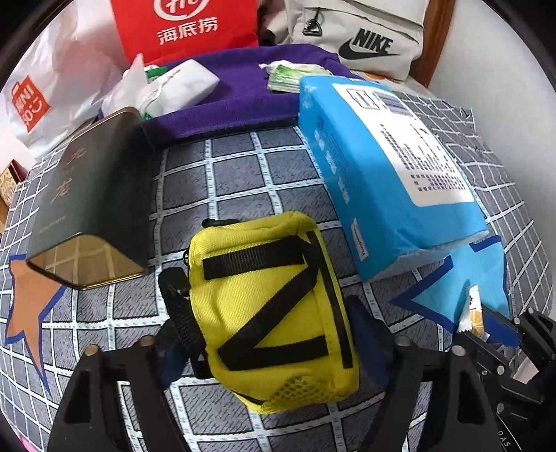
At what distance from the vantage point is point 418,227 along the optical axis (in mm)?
78

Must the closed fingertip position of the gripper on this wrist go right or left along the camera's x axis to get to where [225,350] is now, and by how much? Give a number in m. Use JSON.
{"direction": "left", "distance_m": 0.022}

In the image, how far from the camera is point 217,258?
10.3 cm

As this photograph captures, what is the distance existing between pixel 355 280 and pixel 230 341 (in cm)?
8.0

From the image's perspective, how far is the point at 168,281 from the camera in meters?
0.089

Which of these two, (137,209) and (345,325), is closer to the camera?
(345,325)

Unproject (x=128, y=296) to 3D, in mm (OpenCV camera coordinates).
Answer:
(-96, 36, 114)

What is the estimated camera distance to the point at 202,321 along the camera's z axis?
0.300 ft

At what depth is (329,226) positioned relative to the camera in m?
0.138

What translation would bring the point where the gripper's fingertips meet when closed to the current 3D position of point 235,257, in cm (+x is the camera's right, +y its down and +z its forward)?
(-1.9, -2.7, -2.7)

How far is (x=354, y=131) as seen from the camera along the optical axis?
0.331 feet

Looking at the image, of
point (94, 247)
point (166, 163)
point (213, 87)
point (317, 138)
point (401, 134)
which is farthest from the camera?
point (213, 87)

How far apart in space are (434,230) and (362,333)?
5.7cm

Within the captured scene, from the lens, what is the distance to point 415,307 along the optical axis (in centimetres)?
11.4

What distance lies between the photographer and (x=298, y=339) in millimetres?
90

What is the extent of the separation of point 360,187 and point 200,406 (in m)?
0.146

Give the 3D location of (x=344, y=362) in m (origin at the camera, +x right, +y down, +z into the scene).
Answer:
(0.032, 0.055, 0.083)

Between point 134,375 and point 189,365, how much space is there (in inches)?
2.18

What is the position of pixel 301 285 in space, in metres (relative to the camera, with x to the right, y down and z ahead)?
(0.012, 0.021, 0.099)

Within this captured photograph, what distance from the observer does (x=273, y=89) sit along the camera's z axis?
0.201 metres

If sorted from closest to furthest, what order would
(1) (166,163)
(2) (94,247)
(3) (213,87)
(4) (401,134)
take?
(2) (94,247)
(4) (401,134)
(1) (166,163)
(3) (213,87)

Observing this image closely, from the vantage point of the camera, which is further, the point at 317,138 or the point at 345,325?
the point at 317,138

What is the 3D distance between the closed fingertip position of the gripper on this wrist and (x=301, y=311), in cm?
3.7

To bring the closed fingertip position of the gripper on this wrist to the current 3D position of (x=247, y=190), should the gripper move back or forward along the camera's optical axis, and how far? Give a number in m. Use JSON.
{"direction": "forward", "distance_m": 0.019}

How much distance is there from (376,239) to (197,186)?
0.128 m

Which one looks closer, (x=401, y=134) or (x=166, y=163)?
(x=401, y=134)
